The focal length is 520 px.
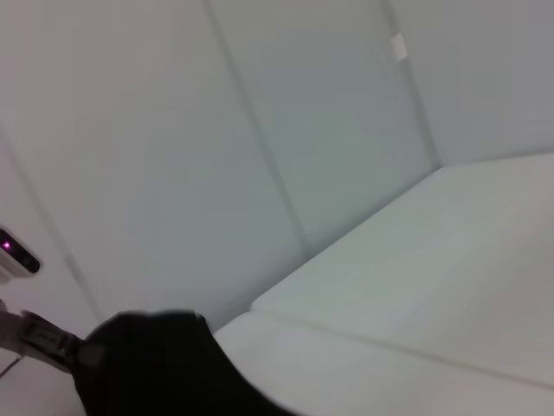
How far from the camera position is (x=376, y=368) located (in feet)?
1.942

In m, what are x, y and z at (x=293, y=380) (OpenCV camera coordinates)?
(0.013, 0.208, 0.640)

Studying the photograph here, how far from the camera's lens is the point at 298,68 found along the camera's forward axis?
0.964m

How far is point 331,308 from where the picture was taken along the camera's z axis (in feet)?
2.533

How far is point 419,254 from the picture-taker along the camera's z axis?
2.662ft

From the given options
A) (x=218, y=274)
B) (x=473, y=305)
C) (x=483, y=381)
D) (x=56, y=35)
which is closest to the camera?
(x=483, y=381)

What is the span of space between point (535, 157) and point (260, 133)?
513mm

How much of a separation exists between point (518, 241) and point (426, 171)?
448 mm

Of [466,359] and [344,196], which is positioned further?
[344,196]

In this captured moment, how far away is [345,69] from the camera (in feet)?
3.345

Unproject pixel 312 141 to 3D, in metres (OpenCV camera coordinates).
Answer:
(0.057, -0.128, 0.995)

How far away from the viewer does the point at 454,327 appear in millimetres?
601

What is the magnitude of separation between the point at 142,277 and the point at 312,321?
11.42 inches

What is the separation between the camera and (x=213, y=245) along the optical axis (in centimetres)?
91.3

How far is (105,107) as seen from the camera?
0.798 meters

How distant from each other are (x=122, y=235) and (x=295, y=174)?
1.095ft

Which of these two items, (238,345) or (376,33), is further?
(376,33)

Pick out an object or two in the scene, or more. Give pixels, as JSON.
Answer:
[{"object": "raised cloth", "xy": [157, 365]}]
